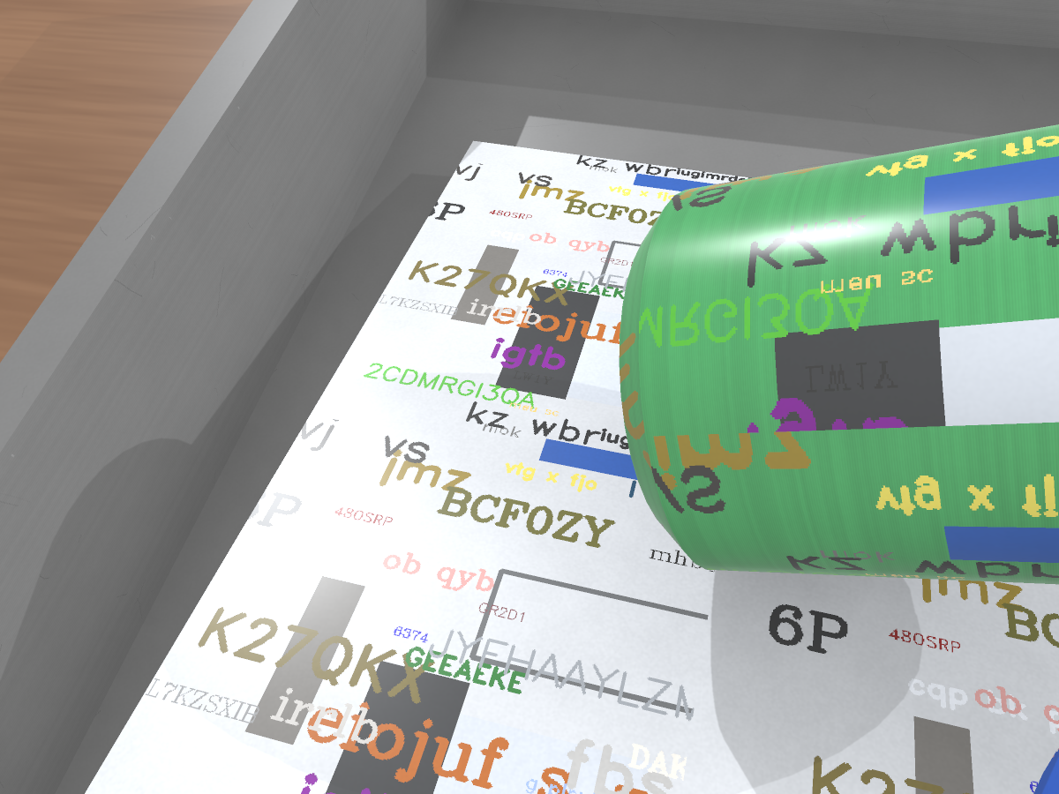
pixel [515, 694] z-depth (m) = 0.165
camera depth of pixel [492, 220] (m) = 0.268
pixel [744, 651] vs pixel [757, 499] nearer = pixel [757, 499]
